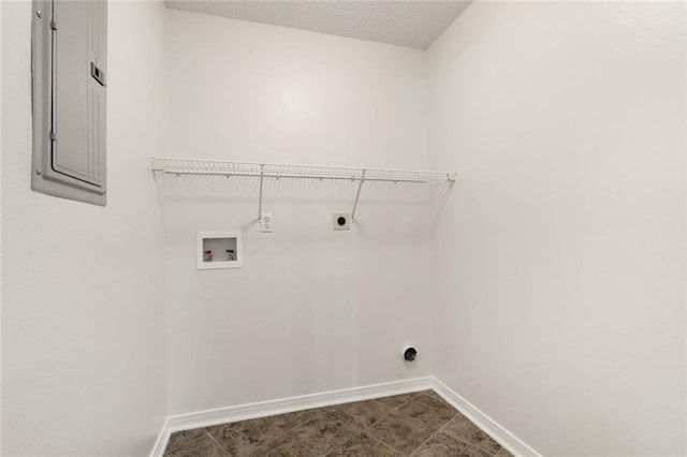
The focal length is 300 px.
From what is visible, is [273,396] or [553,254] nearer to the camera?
[553,254]

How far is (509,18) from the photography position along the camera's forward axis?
5.24ft

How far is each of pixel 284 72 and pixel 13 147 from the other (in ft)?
5.59

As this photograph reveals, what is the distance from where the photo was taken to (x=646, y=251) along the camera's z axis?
3.45 ft

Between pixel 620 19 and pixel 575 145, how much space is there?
0.45 meters

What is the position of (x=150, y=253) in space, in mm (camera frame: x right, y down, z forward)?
(-963, 126, 1503)

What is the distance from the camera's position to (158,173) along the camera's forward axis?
1.69 meters

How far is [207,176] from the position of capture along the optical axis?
6.11ft

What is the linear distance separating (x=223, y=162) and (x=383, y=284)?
1337 millimetres

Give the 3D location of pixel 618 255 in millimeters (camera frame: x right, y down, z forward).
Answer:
(1034, 103, 1130)

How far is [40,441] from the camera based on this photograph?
0.65 metres

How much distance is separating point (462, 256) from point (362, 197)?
779mm

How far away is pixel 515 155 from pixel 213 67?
6.12 ft

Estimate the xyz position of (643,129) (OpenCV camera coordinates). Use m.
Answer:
(1.06, -0.35, 1.06)

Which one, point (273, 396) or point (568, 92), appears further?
point (273, 396)

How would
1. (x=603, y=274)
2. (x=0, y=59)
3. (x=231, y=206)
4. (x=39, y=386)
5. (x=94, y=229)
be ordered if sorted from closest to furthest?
1. (x=0, y=59)
2. (x=39, y=386)
3. (x=94, y=229)
4. (x=603, y=274)
5. (x=231, y=206)

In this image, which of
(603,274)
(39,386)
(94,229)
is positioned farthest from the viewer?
(603,274)

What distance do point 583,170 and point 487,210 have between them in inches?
21.7

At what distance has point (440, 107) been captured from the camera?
7.16ft

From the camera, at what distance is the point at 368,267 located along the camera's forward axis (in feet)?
7.07

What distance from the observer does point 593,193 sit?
47.6 inches

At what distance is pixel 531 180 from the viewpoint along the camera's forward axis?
1478 millimetres

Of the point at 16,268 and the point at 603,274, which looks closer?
the point at 16,268
